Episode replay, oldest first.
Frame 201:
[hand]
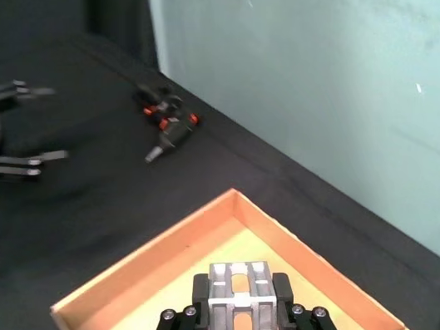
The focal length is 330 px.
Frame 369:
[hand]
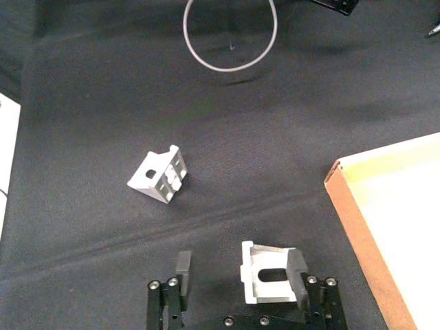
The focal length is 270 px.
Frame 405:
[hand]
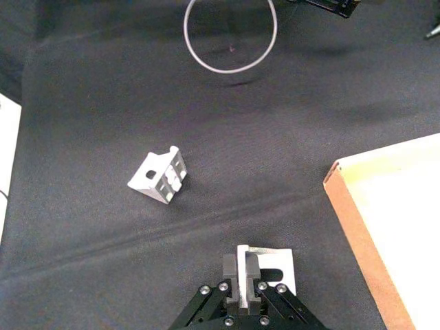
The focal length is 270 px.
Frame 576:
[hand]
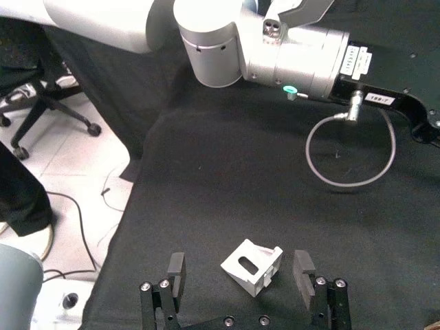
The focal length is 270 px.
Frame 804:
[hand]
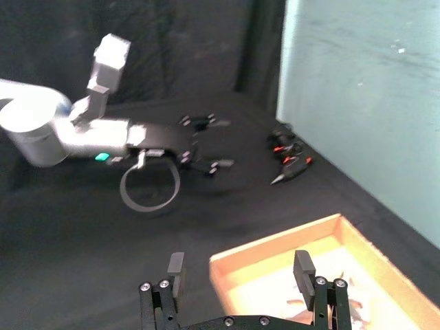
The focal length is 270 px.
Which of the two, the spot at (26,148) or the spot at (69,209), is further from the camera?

the spot at (69,209)

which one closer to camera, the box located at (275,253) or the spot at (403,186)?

the box located at (275,253)

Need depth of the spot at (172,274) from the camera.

~5.6in

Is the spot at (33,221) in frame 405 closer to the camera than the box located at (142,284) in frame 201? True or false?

true

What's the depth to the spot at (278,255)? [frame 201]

~14.0in

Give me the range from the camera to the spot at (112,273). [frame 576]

~10.0in

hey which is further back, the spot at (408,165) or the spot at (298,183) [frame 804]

the spot at (408,165)

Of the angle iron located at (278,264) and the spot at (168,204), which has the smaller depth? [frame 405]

the angle iron located at (278,264)

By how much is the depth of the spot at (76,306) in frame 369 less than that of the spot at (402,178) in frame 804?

19.7in

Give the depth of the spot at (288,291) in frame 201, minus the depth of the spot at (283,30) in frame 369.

-6.8in

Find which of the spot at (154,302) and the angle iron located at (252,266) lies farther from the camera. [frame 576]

the angle iron located at (252,266)

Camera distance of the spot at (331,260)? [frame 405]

~8.0in

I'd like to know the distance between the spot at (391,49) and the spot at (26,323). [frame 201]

~24.4in

